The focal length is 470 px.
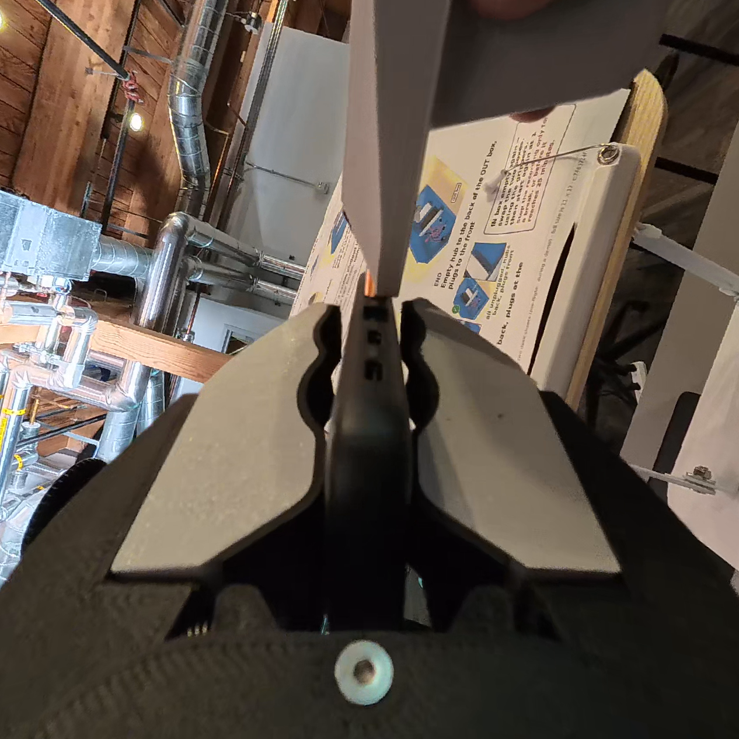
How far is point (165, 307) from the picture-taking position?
2.99m

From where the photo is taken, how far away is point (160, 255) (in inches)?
114.72

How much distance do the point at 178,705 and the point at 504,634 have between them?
36 millimetres

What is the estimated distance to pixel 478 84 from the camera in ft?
0.29

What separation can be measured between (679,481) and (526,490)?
0.32 metres

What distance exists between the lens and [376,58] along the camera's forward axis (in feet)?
0.25

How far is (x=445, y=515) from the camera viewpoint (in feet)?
0.23

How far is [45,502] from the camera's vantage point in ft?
5.03

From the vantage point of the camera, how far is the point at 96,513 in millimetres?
71

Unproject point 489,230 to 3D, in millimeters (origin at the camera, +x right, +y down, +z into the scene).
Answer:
(86, -101, 331)

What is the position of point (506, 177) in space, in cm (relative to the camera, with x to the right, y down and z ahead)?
(9.8, -13.7, 32.6)

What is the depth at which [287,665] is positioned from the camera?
0.168 ft

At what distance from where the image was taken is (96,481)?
75 mm

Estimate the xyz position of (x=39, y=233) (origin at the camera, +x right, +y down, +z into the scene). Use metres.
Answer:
(-1.438, -0.606, 2.018)
